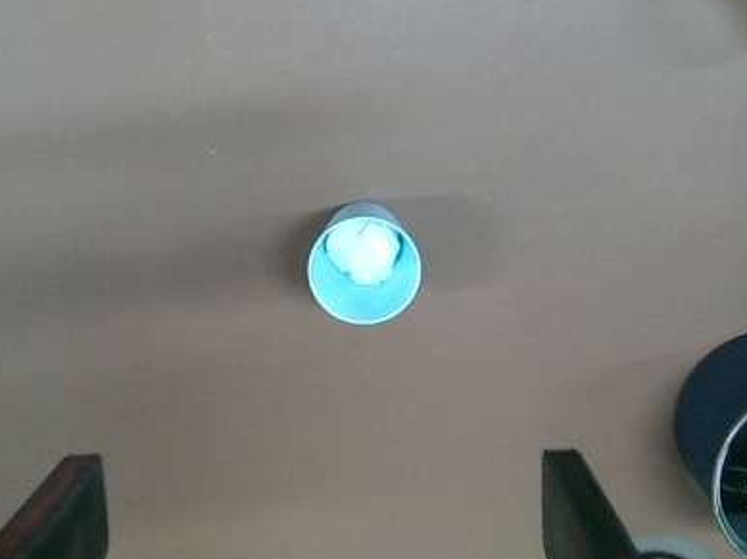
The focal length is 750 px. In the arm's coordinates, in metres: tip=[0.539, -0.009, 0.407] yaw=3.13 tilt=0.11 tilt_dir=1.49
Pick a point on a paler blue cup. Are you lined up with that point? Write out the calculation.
Paler blue cup: pixel (365, 267)
Where the gripper would land: (359, 147)
Offset right in the image ≈ 0.004 m
Offset up in the image ≈ -0.086 m
Image right, in the arm's axes = (cos(yaw), sin(yaw)) = (cos(3.13), sin(3.13)) = (-1.000, 0.012)
Image up, in the arm's axes = (-sin(yaw), cos(yaw)) = (-0.012, -1.000)
Move = offset right · image right + offset up · image up = 0.004 · (-1.000, 0.012) + (-0.086) · (-0.012, -1.000) = (-0.003, 0.086) m
Goal = tip + move = (0.539, -0.009) + (-0.003, 0.086) = (0.536, 0.077) m
Distance to move = √((-0.003)² + 0.086²) = 0.086 m
Lined up (within 0.02 m)? 0.086 ≥ 0.02, so no
